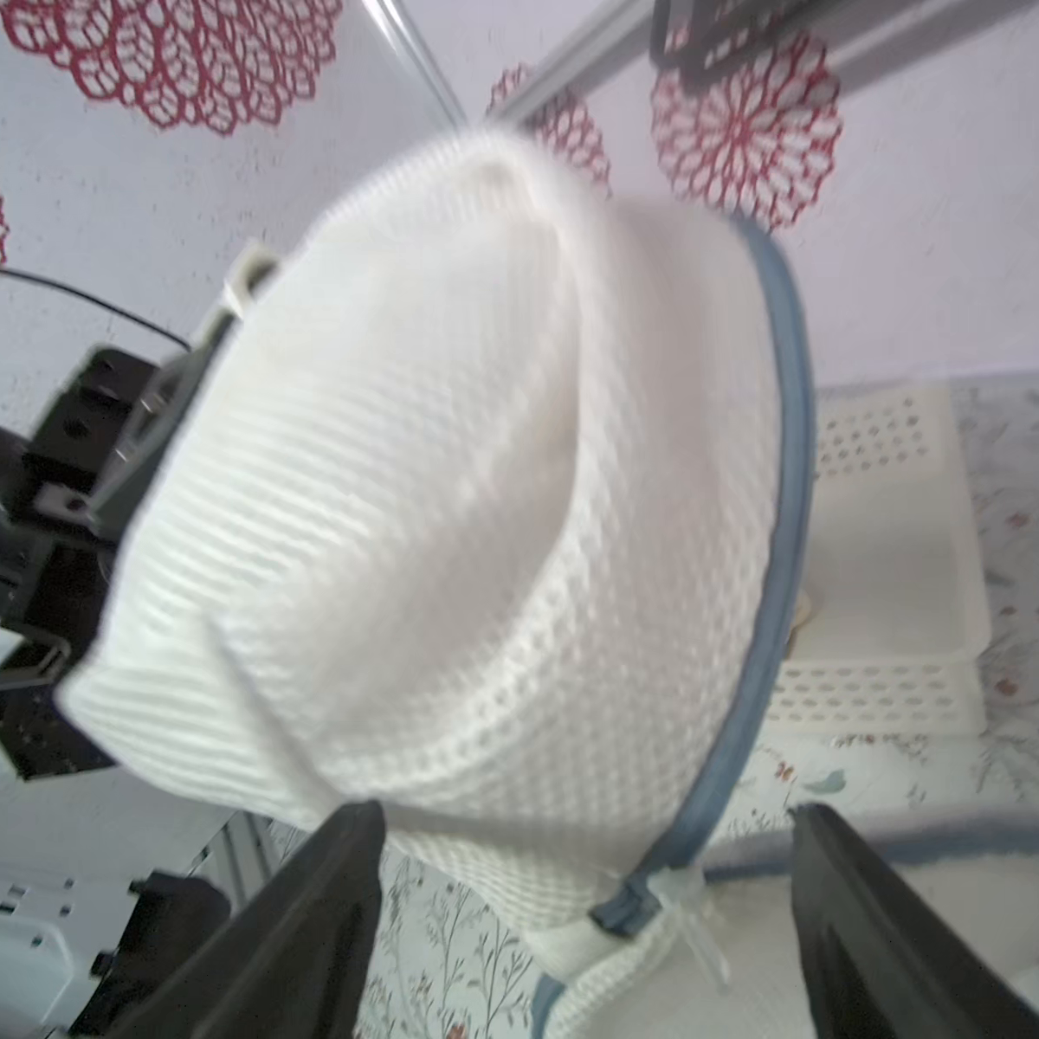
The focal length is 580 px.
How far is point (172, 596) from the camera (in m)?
0.100
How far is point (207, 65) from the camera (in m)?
0.645
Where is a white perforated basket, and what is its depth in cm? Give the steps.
Location: (915, 521)
Opposite edges: (874, 733), (895, 387)
Size in pixels = √((895 - 874)² + (733 - 387)²) = 347 px
Actual size ≈ 26.3 cm
Depth = focal length × actual size / size in pixels = 580 × 26.3 / 347 = 44.0 cm
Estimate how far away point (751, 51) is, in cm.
43.8
